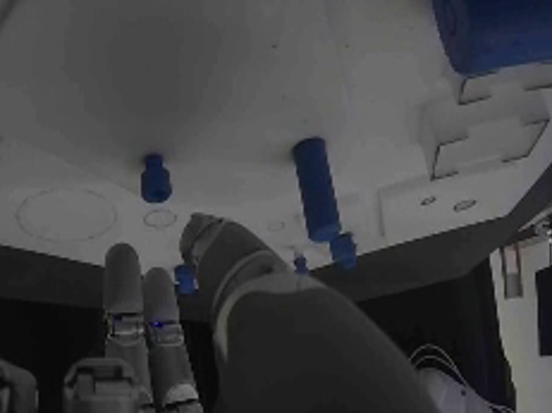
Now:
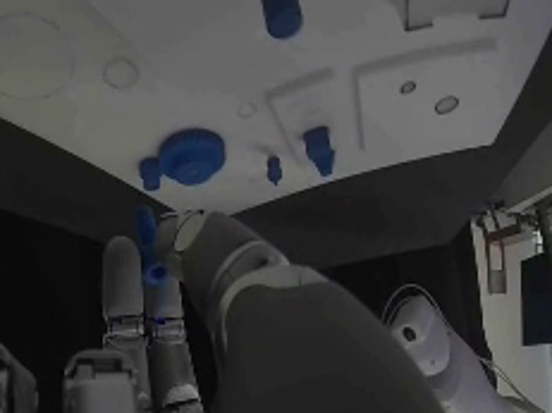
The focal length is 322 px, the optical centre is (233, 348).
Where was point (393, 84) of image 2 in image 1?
[414, 200]
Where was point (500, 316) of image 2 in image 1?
[517, 322]
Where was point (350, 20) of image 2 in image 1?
[378, 163]
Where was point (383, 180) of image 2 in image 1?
[402, 250]
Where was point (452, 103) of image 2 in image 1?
[470, 203]
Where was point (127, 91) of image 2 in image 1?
[166, 229]
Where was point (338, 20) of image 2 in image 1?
[366, 164]
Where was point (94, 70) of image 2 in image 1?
[135, 219]
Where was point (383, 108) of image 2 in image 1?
[404, 213]
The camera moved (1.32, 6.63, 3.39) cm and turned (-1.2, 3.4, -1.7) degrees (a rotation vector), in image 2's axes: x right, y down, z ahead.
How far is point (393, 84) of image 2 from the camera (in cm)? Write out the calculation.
Same point in image 1: (414, 200)
Lens distortion: too large to triangulate
Depth by eye ≈ 20.0 cm
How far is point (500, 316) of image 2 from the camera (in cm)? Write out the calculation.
Same point in image 1: (517, 322)
Lens distortion: too large to triangulate
Depth by eye ≈ 270.1 cm
